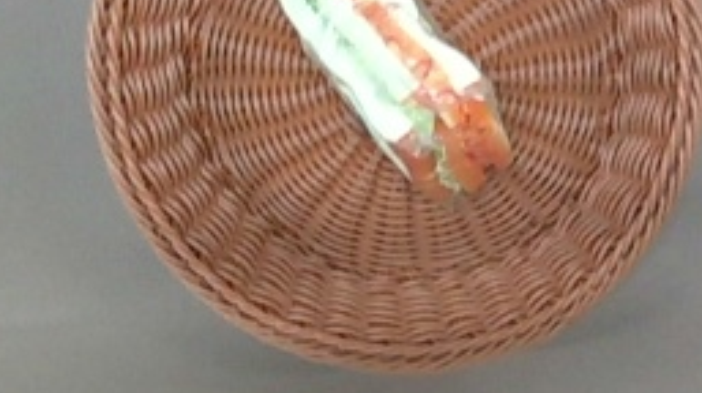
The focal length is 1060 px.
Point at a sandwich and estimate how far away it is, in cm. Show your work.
Location: (391, 53)
Opposite edges: (344, 100), (431, 25)
Size in pixels = √((431 - 344)² + (100 - 25)²) = 115 px
Actual size ≈ 4.9 cm
Distance from the camera = focal length · actual size / size in pixels = 1060 · 4.9 / 115 = 45.2 cm
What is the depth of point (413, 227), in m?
0.558
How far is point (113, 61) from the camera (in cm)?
49.6
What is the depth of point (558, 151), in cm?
55.1
